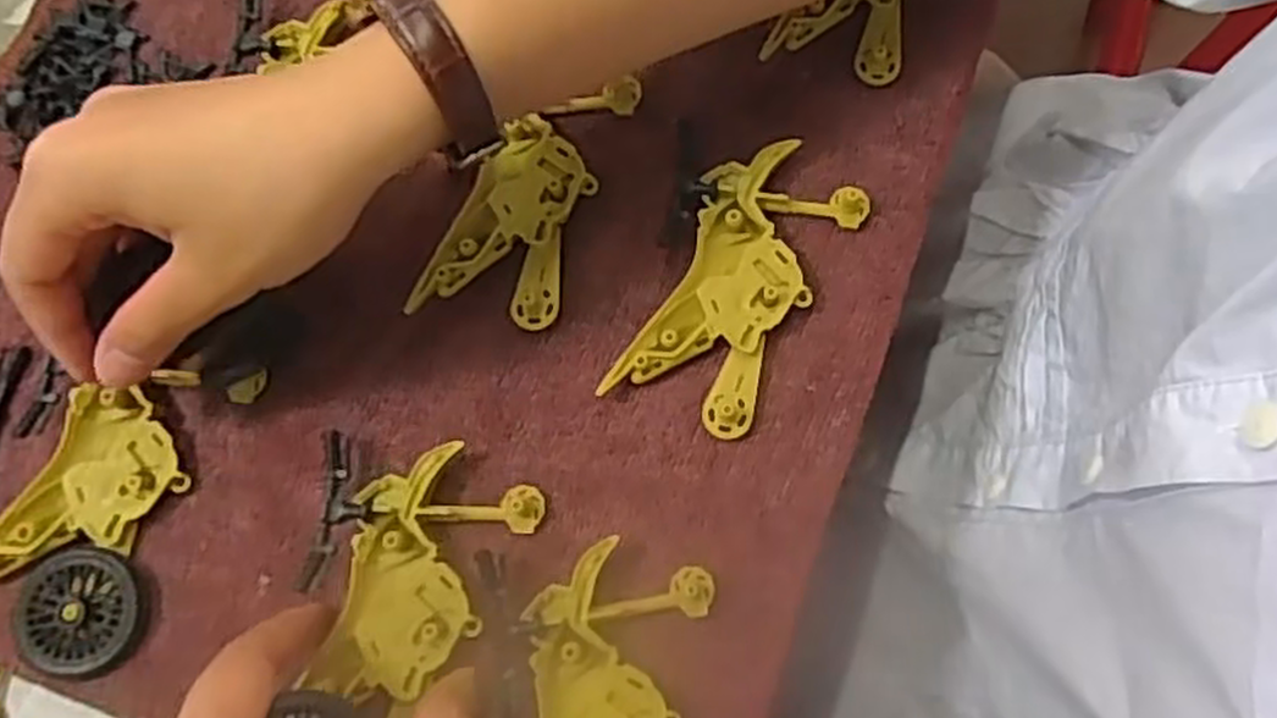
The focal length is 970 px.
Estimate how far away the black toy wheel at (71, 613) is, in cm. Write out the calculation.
Edge pixels: (11, 613), (148, 613)
Actual size ~ 4.2 cm
Size in pixels = 148 - 11 = 137 px
Depth = focal length * actual size / size in pixels = 970 * 4.2 / 137 = 29.7 cm
